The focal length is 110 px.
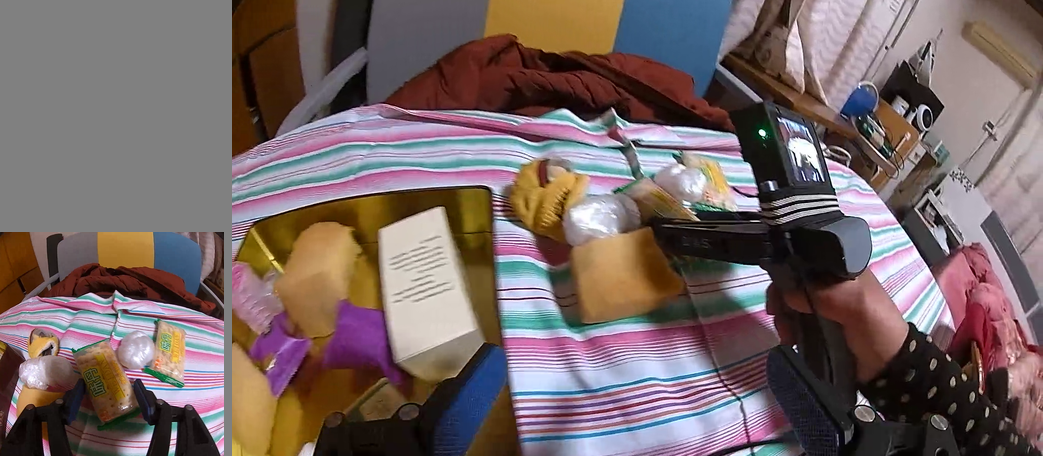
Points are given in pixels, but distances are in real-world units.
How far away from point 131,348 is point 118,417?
0.076 metres

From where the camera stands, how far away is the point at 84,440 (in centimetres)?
8.2

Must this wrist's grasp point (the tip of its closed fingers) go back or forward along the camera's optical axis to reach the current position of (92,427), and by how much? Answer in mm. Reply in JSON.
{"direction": "back", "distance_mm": 33}

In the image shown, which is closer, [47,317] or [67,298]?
[47,317]

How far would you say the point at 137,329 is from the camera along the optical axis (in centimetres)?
17.8

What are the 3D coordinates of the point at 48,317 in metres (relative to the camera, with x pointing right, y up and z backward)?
(-0.162, 0.072, -0.229)

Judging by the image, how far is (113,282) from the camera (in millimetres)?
312

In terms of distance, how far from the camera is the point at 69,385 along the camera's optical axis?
0.358ft

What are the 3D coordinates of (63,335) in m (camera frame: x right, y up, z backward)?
(-0.091, 0.018, -0.185)

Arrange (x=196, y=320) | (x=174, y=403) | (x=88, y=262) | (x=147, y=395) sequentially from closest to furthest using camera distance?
(x=147, y=395) → (x=174, y=403) → (x=196, y=320) → (x=88, y=262)

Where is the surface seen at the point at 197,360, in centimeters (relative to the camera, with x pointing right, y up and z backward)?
(15.0, -2.6, -13.8)

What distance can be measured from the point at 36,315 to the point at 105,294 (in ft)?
0.766

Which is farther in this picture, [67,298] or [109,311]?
[67,298]

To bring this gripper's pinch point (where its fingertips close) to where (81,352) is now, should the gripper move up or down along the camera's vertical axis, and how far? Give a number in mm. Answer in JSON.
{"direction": "up", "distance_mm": 36}

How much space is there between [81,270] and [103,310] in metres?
0.298

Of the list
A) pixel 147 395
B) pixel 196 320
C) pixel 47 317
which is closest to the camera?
pixel 147 395

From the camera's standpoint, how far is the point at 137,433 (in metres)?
0.087

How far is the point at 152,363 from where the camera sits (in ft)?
0.410

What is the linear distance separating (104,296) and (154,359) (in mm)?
204

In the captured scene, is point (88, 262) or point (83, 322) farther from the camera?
point (88, 262)

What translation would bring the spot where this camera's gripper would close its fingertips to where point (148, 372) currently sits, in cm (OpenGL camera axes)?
(5.1, 0.9, -0.5)

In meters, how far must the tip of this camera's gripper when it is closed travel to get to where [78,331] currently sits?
0.108

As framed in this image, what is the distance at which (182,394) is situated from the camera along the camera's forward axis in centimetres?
11.1

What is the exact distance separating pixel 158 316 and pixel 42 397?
224 mm

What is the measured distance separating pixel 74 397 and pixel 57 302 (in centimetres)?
26.5

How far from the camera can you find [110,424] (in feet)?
0.285

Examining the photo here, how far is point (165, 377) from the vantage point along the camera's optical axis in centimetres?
12.0
